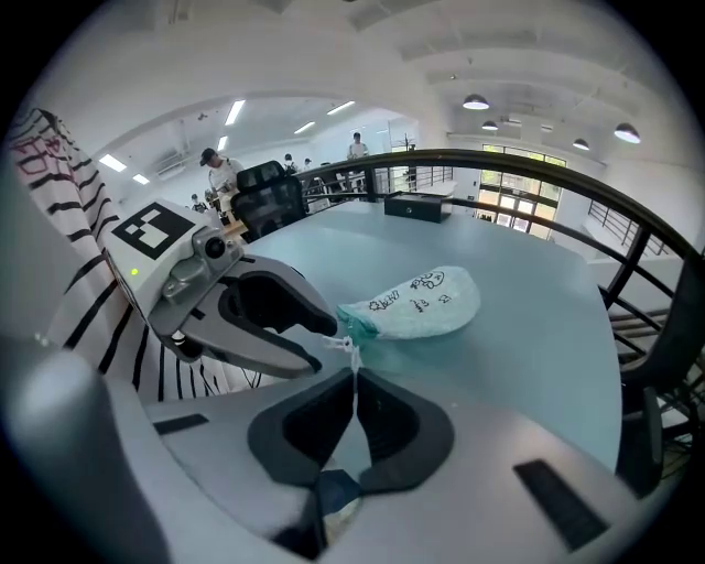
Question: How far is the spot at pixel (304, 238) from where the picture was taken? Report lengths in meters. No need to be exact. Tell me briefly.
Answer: Seen from the camera, the spot at pixel (304, 238) lies at a depth of 0.62 meters.

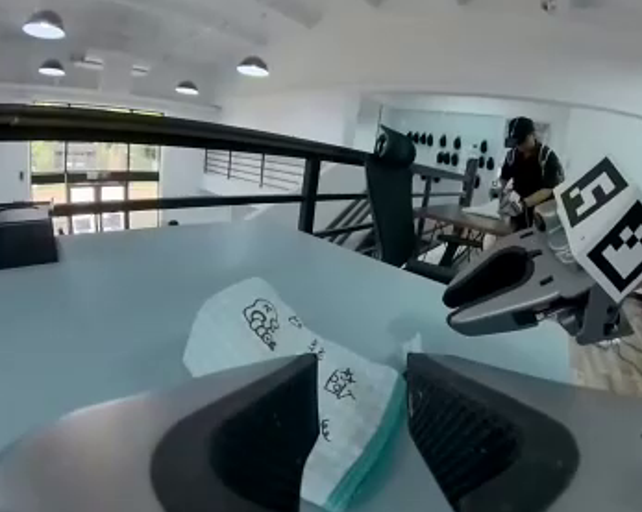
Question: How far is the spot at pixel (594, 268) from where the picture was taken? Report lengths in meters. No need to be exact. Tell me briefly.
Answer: Seen from the camera, the spot at pixel (594, 268) lies at a depth of 0.13 meters.

